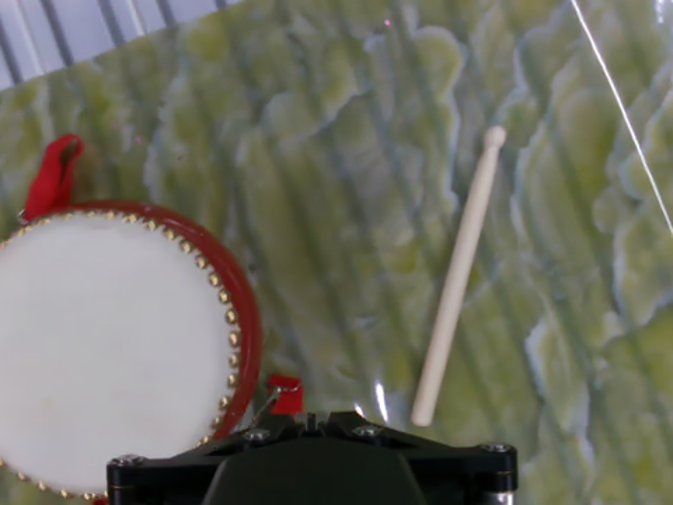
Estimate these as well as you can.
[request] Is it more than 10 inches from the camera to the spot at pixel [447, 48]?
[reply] yes
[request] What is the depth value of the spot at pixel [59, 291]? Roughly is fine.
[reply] The depth is 35 centimetres.
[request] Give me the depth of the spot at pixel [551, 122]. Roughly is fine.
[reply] Looks like 48 centimetres.
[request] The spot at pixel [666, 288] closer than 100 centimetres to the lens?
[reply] yes
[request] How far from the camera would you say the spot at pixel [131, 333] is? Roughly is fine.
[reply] Maybe 36 centimetres.
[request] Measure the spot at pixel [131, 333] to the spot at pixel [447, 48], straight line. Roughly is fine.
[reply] They're about 31 centimetres apart.
